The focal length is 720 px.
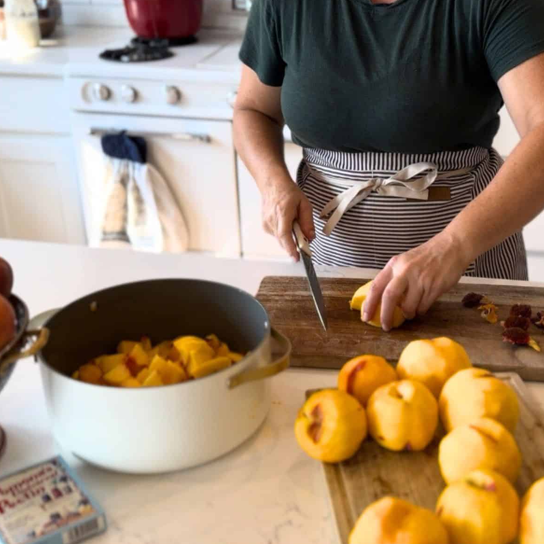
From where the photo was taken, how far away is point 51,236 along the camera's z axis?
246 centimetres

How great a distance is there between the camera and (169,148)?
7.04ft

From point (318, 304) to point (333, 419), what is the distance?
302 millimetres

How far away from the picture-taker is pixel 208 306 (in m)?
0.79

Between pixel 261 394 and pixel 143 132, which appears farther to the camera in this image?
pixel 143 132

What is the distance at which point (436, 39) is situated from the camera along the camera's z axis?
1065mm

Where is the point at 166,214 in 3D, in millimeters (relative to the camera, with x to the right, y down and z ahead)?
(-321, -175, 2190)

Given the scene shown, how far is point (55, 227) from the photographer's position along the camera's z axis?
2.44m

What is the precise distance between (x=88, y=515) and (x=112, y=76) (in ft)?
5.59

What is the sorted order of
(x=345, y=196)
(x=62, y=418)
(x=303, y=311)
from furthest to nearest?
(x=345, y=196) > (x=303, y=311) > (x=62, y=418)

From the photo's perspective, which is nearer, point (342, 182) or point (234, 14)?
point (342, 182)

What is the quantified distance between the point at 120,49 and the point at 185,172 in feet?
1.46

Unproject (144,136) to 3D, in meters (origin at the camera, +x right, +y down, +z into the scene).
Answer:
(-0.38, -0.41, 2.14)

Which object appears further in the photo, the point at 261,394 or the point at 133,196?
the point at 133,196

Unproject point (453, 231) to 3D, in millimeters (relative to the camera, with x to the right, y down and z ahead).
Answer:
(231, -51, 913)

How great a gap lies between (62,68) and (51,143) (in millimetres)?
268

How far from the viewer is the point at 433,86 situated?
1088 millimetres

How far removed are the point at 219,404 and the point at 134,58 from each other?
65.7 inches

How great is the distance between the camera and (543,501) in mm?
531

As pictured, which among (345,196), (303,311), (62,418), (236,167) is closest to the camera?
(62,418)

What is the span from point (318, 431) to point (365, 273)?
46 centimetres

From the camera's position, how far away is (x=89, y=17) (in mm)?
2619

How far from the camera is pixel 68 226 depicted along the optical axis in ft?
7.96
